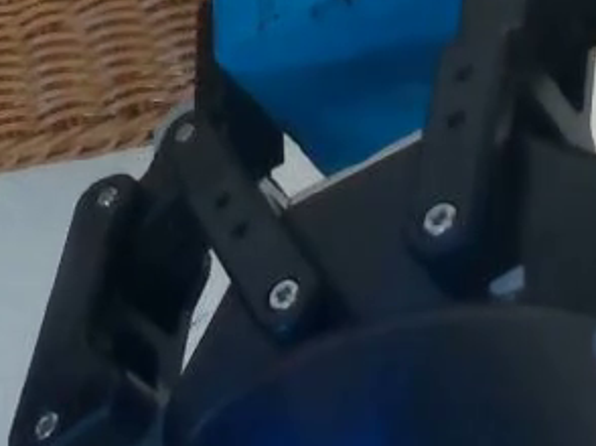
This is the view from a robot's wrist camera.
Query: How far away does pixel x=136, y=88 sit from the point where this was shot? Measure in cm.
Result: Estimated at 40.5 cm.
Query: Less than 23 cm from the camera: is that where pixel x=21, y=104 is?
Result: No.
Query: What is the distance between the camera and pixel x=39, y=130? Measure in cm.
Result: It's roughly 40.9 cm from the lens.
Query: Is the camera more than 70 cm away from pixel x=187, y=53?
Result: No.
Query: I want to know how far pixel x=88, y=5 is from the camera. Measure in cm.
Result: Roughly 42.3 cm.
Query: Q: distance between pixel x=88, y=5 and pixel x=21, y=104? Measure in cm.
Result: Estimated: 4.2 cm.
Query: Distance of pixel x=1, y=102 from the lens? Measure in cm.
Result: Roughly 41.8 cm from the viewpoint.
Query: the depth at pixel x=161, y=61? Measure in cm.
Result: 40.7 cm, roughly.
